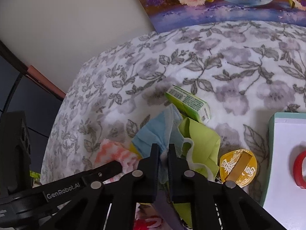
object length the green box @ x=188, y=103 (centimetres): 7.6
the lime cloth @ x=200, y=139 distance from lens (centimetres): 14.9
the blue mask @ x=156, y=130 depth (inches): 6.7
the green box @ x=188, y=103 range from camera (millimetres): 174
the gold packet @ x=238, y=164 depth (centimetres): 13.7
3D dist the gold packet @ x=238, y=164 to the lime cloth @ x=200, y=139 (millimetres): 62
